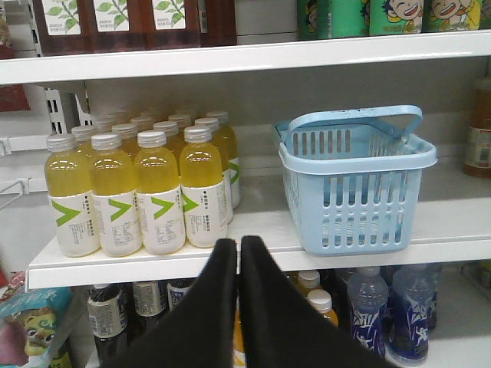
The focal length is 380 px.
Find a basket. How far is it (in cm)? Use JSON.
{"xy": [361, 207], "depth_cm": 50.6}
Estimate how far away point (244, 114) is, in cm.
86.0
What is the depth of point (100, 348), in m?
0.712
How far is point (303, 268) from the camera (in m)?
0.566
